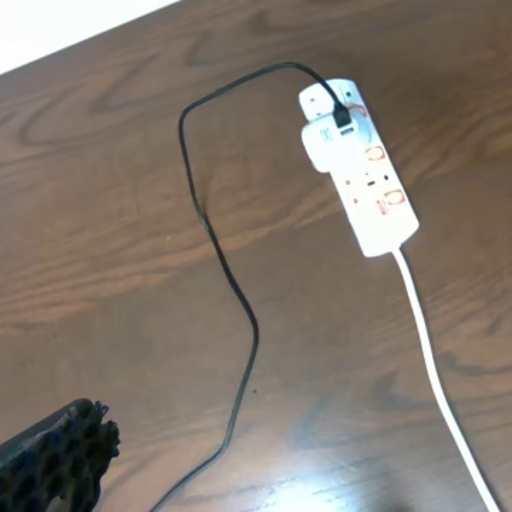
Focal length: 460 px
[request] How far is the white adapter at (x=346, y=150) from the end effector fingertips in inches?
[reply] 15.9 inches.
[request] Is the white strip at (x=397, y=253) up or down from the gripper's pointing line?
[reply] Down.
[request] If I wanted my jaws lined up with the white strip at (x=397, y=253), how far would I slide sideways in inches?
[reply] Right by 3.2 inches.
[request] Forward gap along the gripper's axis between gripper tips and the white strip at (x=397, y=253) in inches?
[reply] 14.8 inches.
